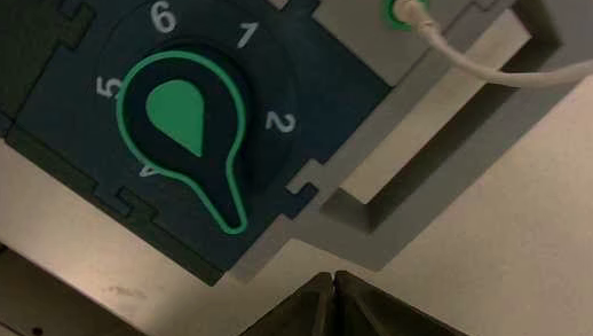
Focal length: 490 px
<question>In this picture, how far from the camera is the point at (460, 126)?
[A] 0.18 m
[B] 0.30 m
[C] 0.50 m</question>
<answer>[A] 0.18 m</answer>
<question>Please report the distance between the lens and the point at (445, 139).
[A] 0.83 m
[B] 0.19 m
[C] 0.40 m
[D] 1.75 m</question>
<answer>[B] 0.19 m</answer>
<question>How far is it from the point at (385, 165) over to the point at (322, 96)?
[A] 0.19 m
[B] 0.13 m
[C] 0.27 m
[D] 0.09 m</question>
<answer>[D] 0.09 m</answer>
<question>For this image, determine the depth of the point at (4, 176).
[A] 0.90 m
[B] 0.51 m
[C] 0.29 m
[D] 1.59 m</question>
<answer>[C] 0.29 m</answer>
